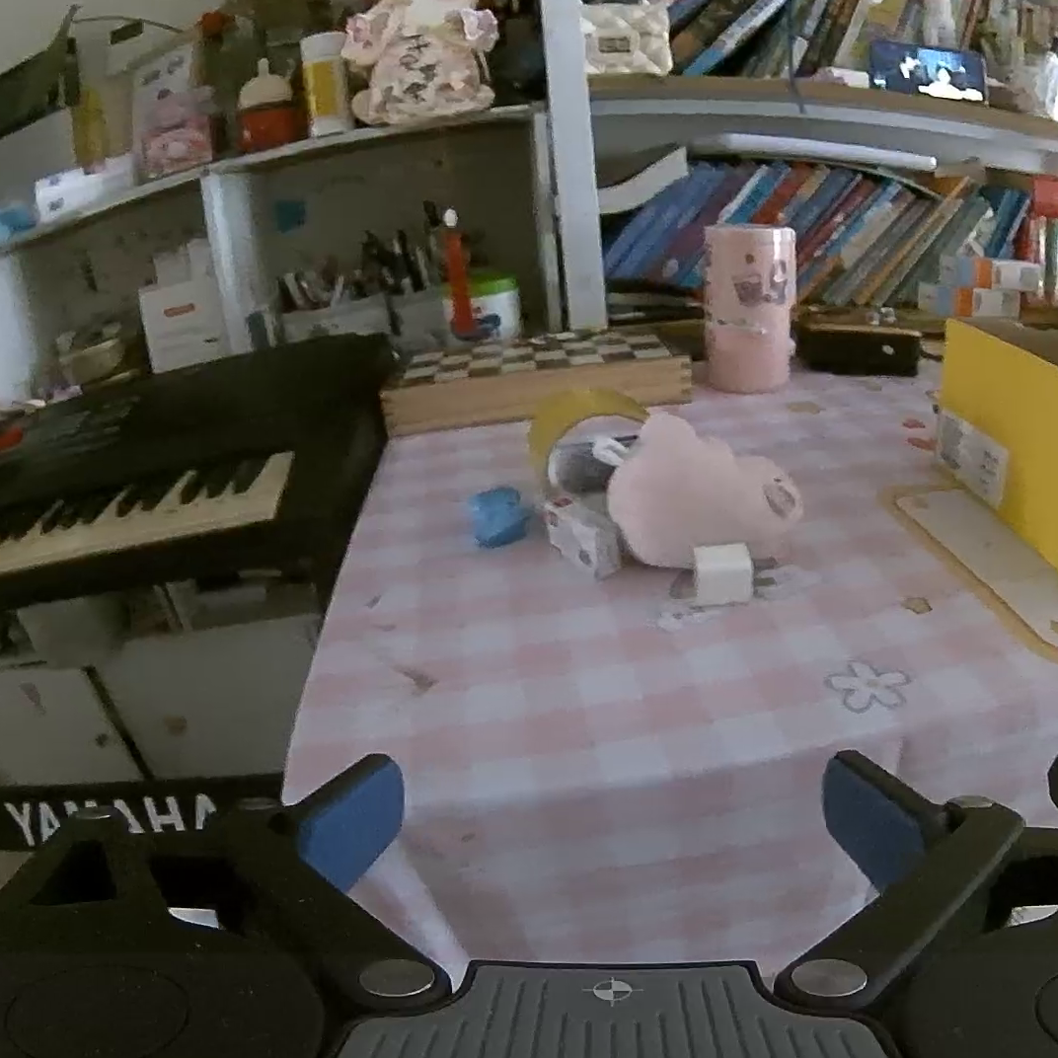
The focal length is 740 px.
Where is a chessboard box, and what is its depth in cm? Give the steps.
Position in the image: (494, 382)
Opposite edges: (381, 396), (688, 359)
Apparent size = sqrt((688 - 381)^2 + (396 - 359)^2) = 309 px
Physical size: about 28.1 cm
Depth = focal length * physical size / apparent size = 740 * 28.1 / 309 = 67.3 cm
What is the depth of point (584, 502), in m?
0.428
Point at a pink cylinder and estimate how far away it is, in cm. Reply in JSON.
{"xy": [747, 262], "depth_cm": 62.8}
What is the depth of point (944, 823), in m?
0.092
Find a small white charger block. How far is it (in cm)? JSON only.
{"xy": [724, 573], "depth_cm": 37.4}
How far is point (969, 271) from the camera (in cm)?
82.3
